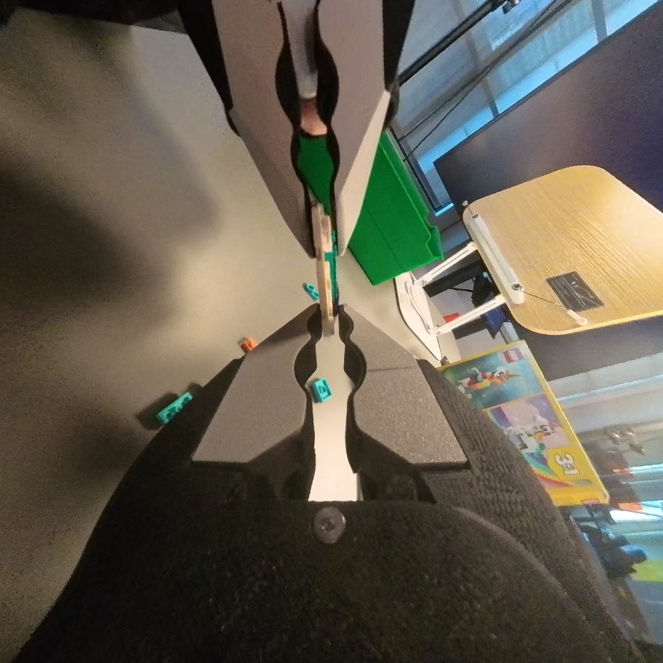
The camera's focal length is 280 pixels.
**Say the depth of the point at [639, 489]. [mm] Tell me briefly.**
Estimated at 4119 mm.

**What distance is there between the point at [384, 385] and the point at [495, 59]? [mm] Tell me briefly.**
That's roughly 2988 mm.

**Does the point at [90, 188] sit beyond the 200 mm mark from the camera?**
No

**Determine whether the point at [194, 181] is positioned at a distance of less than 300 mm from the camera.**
Yes

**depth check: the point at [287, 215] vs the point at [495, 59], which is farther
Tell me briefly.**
The point at [495, 59] is farther.

